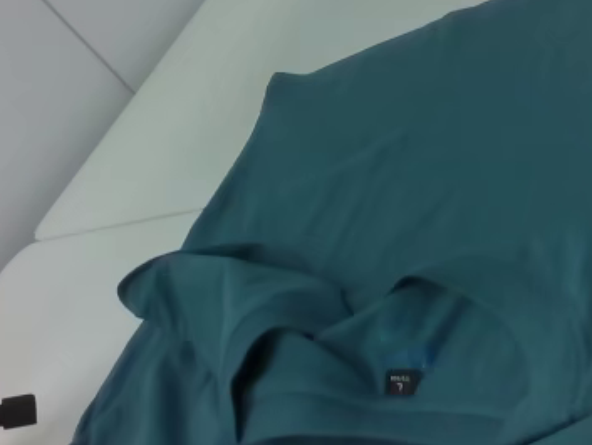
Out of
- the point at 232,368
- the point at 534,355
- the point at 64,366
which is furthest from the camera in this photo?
the point at 64,366

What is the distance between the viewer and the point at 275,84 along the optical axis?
80.6 cm

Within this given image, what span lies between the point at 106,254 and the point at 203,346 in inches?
10.58

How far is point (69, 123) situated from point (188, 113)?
18.7 centimetres

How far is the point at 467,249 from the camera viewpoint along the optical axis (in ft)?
1.670

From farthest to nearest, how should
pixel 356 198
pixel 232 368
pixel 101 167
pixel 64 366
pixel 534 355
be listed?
pixel 101 167 → pixel 64 366 → pixel 356 198 → pixel 232 368 → pixel 534 355

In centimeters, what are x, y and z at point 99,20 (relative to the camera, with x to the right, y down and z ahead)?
(-21.0, -21.6, 108.3)

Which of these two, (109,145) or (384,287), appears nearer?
(384,287)

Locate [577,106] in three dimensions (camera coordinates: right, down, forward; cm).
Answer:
(14.8, -6.1, 53.0)

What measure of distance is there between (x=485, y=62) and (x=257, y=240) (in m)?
0.186

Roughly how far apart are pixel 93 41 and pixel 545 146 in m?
0.673

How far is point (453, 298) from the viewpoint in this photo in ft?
1.606

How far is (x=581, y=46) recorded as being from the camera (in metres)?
0.567

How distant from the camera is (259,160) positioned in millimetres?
745

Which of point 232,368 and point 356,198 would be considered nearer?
point 232,368

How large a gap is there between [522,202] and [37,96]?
0.667 meters

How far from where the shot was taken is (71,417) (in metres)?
0.675

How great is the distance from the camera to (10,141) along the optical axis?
1026 mm

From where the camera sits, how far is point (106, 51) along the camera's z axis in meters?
1.089

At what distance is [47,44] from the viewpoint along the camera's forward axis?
1047mm

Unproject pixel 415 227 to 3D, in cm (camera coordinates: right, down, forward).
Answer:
(6.5, 0.3, 55.4)

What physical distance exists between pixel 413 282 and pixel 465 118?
136 millimetres
